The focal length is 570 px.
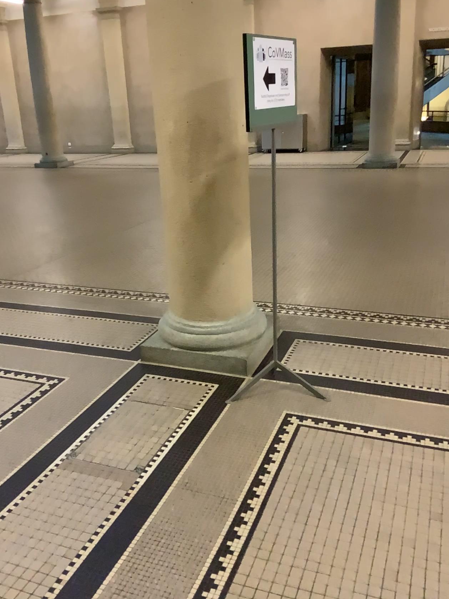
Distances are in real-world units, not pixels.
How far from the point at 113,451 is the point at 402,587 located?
139 centimetres

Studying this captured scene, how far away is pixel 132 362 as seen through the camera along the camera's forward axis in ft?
11.9

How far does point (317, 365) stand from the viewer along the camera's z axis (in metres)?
3.45

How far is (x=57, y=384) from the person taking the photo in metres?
3.37

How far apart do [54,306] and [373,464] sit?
297 cm

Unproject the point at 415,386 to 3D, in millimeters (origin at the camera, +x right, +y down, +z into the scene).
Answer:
(1053, 480, 3130)

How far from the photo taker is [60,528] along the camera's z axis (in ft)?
7.31

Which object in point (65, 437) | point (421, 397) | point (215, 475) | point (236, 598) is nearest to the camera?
point (236, 598)

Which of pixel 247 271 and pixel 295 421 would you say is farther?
pixel 247 271

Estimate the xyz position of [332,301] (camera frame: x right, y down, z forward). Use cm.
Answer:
(85, 1, 442)

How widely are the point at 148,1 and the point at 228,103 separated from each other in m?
0.66

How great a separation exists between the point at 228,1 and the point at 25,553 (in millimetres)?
2762

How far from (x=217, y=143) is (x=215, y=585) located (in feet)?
7.25

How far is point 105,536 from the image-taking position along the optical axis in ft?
7.12

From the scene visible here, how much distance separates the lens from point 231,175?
3.26m

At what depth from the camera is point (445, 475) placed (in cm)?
242

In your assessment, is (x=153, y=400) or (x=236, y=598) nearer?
(x=236, y=598)

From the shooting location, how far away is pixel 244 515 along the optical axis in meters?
2.25

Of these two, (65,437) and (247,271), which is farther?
(247,271)

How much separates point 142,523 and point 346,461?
0.93m

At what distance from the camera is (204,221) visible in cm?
327

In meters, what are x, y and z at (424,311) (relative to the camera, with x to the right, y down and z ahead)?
(1.47, 0.09, 4.18)

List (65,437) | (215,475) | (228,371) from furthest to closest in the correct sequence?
(228,371) > (65,437) > (215,475)
